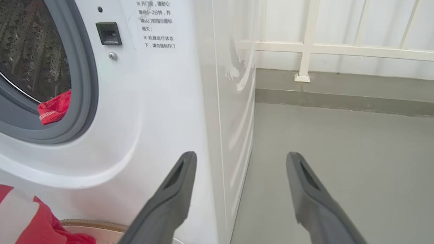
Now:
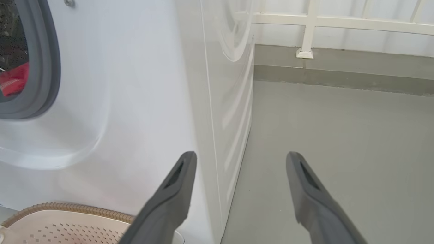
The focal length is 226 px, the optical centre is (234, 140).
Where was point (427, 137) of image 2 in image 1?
[419, 156]
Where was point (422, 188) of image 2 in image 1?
[415, 205]
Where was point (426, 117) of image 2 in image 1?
[418, 137]
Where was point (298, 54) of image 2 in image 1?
[295, 78]
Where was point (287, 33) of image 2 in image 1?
[285, 58]
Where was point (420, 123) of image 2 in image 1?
[413, 143]
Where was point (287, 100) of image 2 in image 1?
[286, 122]
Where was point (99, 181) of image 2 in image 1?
[119, 198]
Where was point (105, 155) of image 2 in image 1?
[129, 176]
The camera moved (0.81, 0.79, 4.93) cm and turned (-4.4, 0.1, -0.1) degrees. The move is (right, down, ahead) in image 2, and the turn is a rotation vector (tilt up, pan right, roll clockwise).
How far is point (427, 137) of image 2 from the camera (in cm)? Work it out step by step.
In image 1: (419, 156)
Lens distortion: too large to triangulate
Depth by eye: about 74.7 cm
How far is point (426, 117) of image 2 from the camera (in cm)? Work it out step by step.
In image 1: (418, 137)
Lens distortion: small
With the camera's turn undone = (418, 137) rotated by (4.4, -0.1, 0.1) degrees = (418, 120)
Disparity in x = 418 - 426 = -8 px, too small to triangulate
Depth by eye: about 83.1 cm
